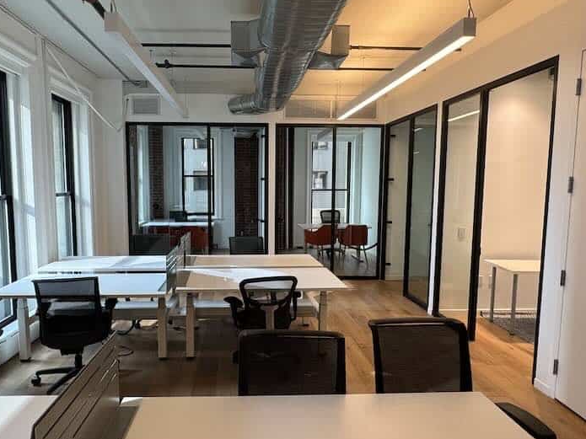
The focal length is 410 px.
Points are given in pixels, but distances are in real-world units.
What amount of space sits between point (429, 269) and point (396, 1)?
3.16 m

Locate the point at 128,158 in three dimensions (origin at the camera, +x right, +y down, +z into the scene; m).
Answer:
(-2.73, -0.99, 6.45)

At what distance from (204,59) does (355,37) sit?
1.93 m

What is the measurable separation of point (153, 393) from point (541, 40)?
4.10 meters

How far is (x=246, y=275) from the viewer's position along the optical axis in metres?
4.02

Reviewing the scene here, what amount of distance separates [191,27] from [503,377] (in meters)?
4.45

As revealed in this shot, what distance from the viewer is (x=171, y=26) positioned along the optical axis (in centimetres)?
418

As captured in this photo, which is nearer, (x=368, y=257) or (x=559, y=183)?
(x=559, y=183)

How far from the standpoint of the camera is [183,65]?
539cm

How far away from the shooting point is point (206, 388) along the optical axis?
10.4 ft

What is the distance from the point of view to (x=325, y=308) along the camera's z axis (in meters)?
3.92

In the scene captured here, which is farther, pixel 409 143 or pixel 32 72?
pixel 409 143

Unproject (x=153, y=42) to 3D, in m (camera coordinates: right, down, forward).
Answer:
(-1.64, -2.04, 4.58)

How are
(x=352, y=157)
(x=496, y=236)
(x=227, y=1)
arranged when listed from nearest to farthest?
(x=227, y=1)
(x=496, y=236)
(x=352, y=157)

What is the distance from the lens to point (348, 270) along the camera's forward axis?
7.40 m

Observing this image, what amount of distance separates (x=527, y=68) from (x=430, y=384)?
9.40 feet

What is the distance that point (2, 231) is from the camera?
3.86 metres

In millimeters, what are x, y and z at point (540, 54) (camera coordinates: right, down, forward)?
(1917, -1293, 3404)

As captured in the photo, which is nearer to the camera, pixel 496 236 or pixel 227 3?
pixel 227 3

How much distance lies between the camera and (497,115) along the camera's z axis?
500cm

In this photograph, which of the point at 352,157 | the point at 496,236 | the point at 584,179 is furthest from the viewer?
the point at 352,157

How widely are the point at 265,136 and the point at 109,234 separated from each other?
303 cm

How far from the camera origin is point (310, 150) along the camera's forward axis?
732 centimetres
